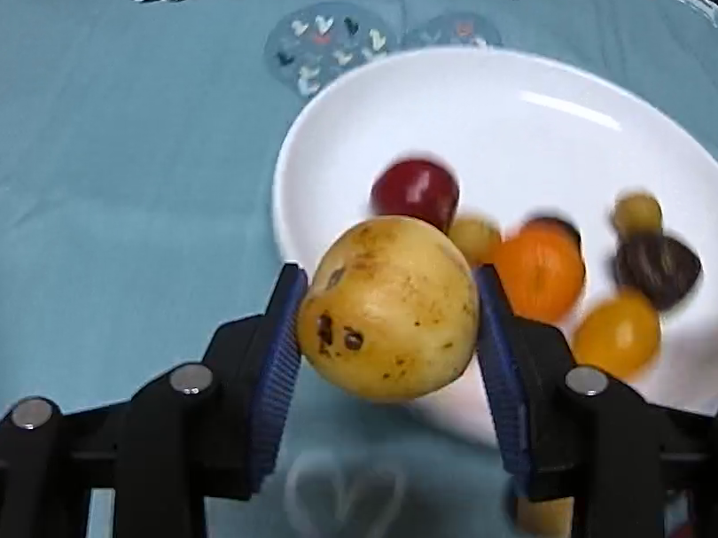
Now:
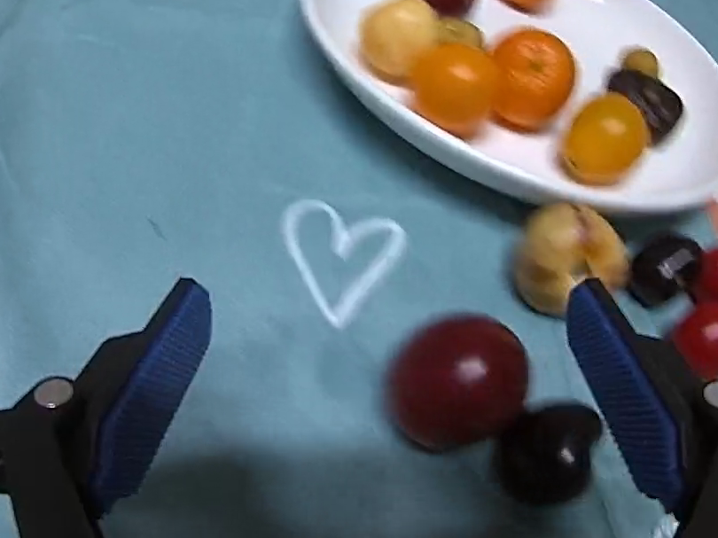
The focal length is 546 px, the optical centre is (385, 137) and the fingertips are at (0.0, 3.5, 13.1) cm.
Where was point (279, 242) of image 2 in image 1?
[281, 508]
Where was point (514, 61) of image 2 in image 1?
[518, 276]
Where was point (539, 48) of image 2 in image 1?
[542, 255]
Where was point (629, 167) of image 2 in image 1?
[638, 371]
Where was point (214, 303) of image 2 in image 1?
out of view
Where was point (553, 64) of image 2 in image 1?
[558, 271]
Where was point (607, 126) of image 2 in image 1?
[617, 335]
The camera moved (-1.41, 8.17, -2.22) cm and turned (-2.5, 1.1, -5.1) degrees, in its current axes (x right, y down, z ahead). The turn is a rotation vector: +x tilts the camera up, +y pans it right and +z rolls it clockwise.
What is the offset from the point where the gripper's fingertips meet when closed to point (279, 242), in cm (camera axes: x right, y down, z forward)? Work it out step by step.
In image 1: (281, 508)
Lens distortion: too large to triangulate
Depth ~ 18.2 cm
Right of the camera = (x - centre x) * depth / focal length = (279 - 385) * 18.2 / 546 = -3.5 cm
Down from the camera = (y - centre y) * depth / focal length = (242 - 137) * 18.2 / 546 = 3.5 cm
From the fingertips = (right, down, depth) - fingertips = (-3.5, 3.5, 18.2) - (0.0, 3.5, 13.1) = (-3.5, 0.0, 5.1) cm
Between the fingers? no
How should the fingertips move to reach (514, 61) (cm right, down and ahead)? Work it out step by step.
In image 1: (518, 276)
Lens distortion: small
Corrected for the turn = (518, 276) rotated by (2.5, -1.1, 5.1) degrees = (494, 261)
Parallax in y = 261 - 61 = 200 px
Pixels from centre = 261 - 137 = 124 px
Depth = (focal length * move down - pixels from centre * move ahead) / parallax = (546 * 8.17 - 124 * (-2.22)) / 200 = (4460.82 - (-275.28)) / 200 = 4736.1 / 200 = 23.7 cm
Right of the camera = (x - centre x) * depth / focal length = (514 - 385) * 23.7 / 546 = 5.6 cm
Down from the camera = (y - centre y) * depth / focal length = (61 - 137) * 23.7 / 546 = -3.3 cm
From the fingertips = (right, down, depth) - fingertips = (5.6, -3.3, 23.7) - (0.0, 3.5, 13.1) = (5.6, -6.8, 10.6) cm
Between the fingers? no
